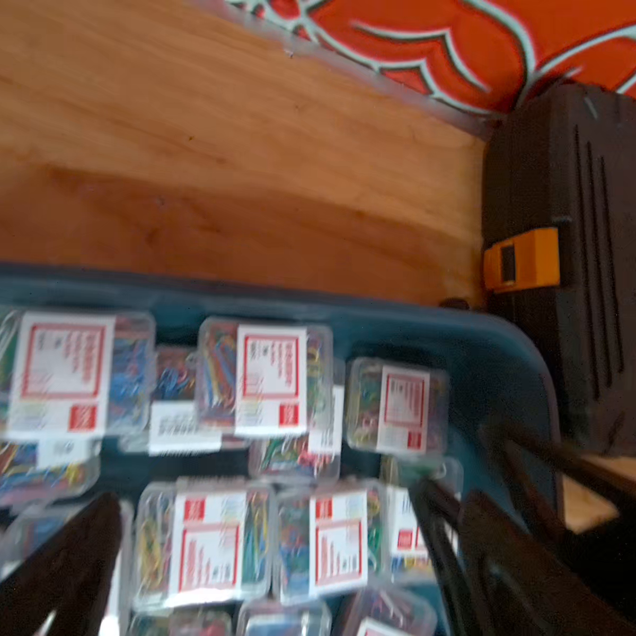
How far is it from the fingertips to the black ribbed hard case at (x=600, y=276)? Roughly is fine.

The black ribbed hard case is 263 mm away.

